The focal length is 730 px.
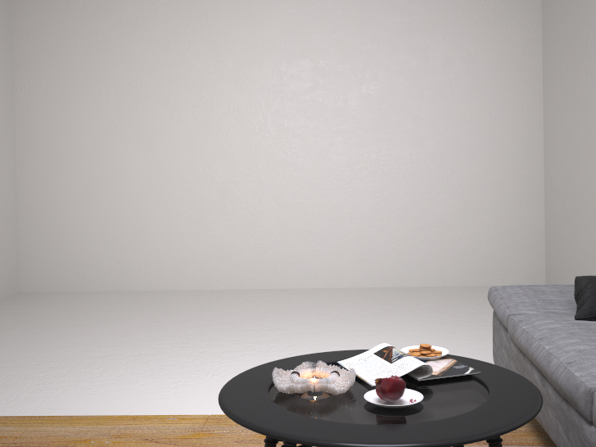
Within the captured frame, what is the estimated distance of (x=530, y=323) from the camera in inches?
120

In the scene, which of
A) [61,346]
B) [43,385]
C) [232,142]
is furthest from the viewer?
[232,142]

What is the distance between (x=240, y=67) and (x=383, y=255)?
226 centimetres

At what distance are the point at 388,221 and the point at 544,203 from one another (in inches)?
58.0

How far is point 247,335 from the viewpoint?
5.02m

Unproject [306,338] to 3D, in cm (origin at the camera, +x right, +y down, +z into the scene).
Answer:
(6, 76, 487)

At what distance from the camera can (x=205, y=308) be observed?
6.08 meters

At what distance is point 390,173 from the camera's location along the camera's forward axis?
6872mm

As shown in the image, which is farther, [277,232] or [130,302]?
[277,232]

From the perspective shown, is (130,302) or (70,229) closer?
(130,302)

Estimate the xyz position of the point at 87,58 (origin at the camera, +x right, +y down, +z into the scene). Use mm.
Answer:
(-2039, -1596, 6989)

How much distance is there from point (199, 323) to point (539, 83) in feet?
12.7

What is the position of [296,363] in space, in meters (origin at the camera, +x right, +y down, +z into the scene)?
(0.00, 0.47, 2.47)

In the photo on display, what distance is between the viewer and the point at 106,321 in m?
5.63

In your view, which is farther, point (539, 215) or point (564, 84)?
point (539, 215)

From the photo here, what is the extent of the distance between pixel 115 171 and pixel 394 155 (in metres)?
2.69

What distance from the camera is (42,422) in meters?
3.31

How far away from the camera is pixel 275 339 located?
4872mm

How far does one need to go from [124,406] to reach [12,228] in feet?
13.3

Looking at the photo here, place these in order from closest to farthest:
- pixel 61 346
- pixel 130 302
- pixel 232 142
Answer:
1. pixel 61 346
2. pixel 130 302
3. pixel 232 142

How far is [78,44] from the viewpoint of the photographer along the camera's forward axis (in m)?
6.99

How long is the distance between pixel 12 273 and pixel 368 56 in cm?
399

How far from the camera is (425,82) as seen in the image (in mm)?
6792
